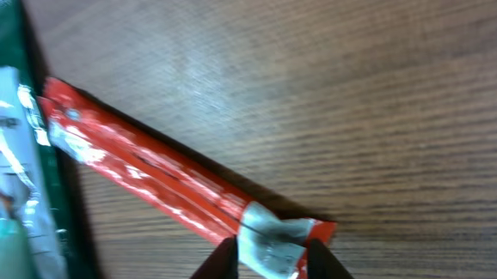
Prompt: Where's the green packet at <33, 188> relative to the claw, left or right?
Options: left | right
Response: left

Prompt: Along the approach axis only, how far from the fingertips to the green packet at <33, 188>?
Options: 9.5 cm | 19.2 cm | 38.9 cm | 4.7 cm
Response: 4.7 cm

